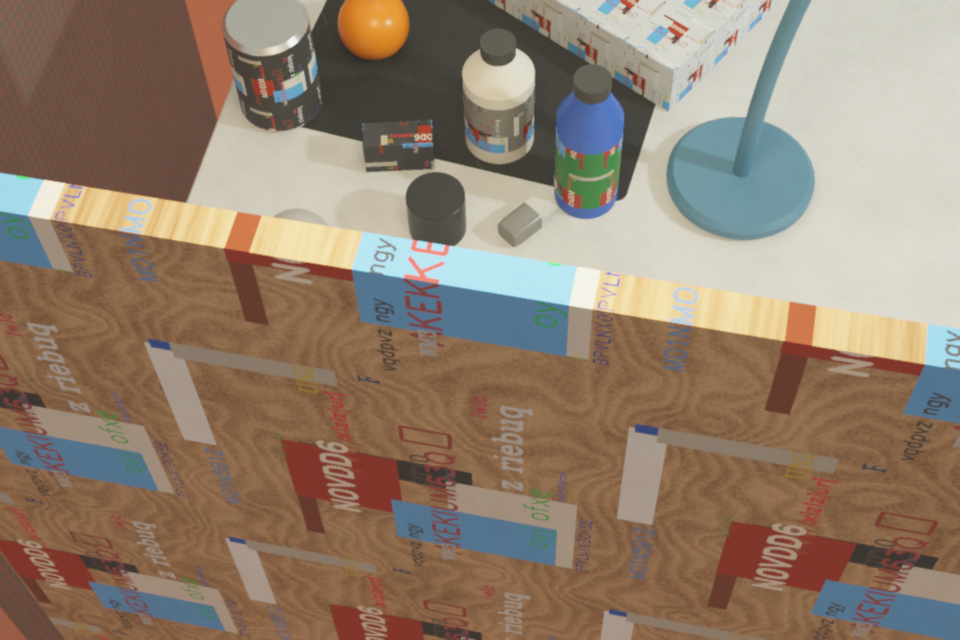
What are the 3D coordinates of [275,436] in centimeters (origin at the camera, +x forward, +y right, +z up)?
(81.6, -11.1, -6.3)

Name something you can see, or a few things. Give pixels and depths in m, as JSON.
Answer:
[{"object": "can", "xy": [273, 62], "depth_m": 1.274}]

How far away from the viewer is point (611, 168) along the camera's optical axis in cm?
124.9

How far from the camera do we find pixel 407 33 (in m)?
1.379

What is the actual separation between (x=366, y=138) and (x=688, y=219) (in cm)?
28.5

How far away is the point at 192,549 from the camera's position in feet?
3.256

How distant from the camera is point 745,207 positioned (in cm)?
128.1

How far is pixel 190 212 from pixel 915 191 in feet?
2.673

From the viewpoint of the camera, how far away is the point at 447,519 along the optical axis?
0.863m

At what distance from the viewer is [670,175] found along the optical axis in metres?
1.303

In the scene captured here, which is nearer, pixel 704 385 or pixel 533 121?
pixel 704 385

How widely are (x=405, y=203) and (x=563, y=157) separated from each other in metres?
0.154

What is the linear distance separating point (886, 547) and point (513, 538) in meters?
0.210

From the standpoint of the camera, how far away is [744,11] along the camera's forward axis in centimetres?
136.5

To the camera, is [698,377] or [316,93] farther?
[316,93]

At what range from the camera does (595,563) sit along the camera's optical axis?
87.2 cm

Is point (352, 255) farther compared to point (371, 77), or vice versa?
point (371, 77)

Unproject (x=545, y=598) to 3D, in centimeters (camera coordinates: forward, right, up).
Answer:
(93.5, 4.1, -17.2)
